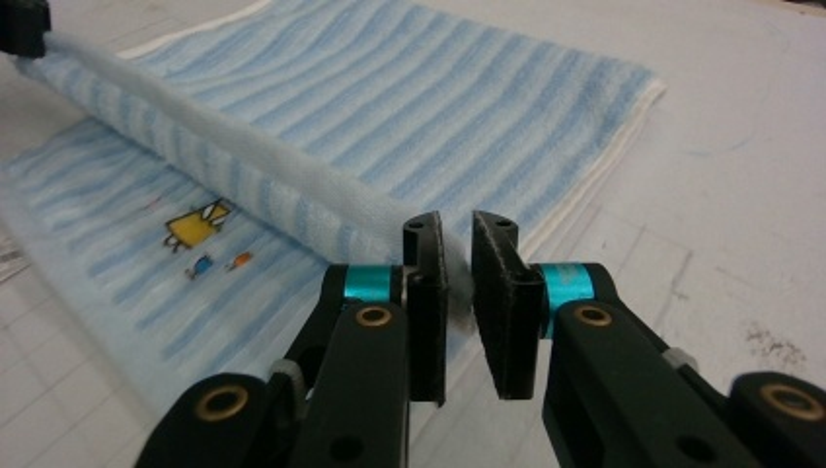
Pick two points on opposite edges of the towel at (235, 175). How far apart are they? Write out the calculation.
Real size ≈ 31.8 cm
Edges: (28, 250), (581, 52)
Apparent size = sqrt((581 - 28)^2 + (250 - 52)^2) = 587 px
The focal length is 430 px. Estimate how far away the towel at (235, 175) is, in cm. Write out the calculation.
Distance from the camera = focal length * real size / apparent size = 430 * 31.8 / 587 = 23.3 cm
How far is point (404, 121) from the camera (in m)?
0.233
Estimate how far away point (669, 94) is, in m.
0.241
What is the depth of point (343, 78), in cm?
26.4
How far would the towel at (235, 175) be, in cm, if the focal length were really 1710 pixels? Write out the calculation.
Distance from the camera = focal length * real size / apparent size = 1710 * 31.8 / 587 = 92.6 cm
